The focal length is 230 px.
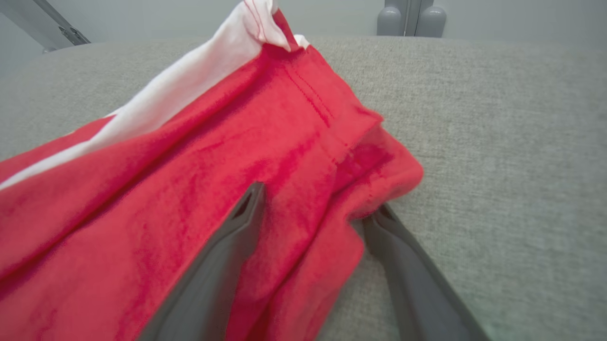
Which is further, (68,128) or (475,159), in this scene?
(68,128)

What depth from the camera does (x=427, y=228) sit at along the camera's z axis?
3.66 inches

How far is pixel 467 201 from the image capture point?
96 mm

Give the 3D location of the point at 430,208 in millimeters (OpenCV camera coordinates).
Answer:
(53, 16, 97)

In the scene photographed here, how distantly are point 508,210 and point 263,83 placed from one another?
5.85 inches

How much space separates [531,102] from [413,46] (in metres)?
0.078

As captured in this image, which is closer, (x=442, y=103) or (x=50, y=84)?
(x=442, y=103)

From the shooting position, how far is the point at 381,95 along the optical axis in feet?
0.458

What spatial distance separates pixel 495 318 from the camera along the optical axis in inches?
2.95

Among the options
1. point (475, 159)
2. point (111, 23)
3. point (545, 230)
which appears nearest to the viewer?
point (545, 230)

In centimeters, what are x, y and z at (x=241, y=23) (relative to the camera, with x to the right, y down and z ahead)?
(-4.0, -9.5, 15.1)

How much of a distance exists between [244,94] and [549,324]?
0.582ft

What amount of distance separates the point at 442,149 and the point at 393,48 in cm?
9.2

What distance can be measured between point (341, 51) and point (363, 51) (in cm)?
1.5

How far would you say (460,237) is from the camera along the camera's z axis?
0.089 metres

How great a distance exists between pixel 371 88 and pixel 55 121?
0.266 metres

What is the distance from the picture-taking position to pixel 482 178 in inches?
3.93

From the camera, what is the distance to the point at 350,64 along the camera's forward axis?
0.528ft

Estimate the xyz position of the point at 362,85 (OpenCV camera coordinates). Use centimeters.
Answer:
(3.8, -5.3, 14.7)

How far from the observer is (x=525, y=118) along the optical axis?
0.112m

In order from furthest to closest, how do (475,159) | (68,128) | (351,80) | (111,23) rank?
(111,23)
(68,128)
(351,80)
(475,159)

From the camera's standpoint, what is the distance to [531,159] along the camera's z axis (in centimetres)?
10.0
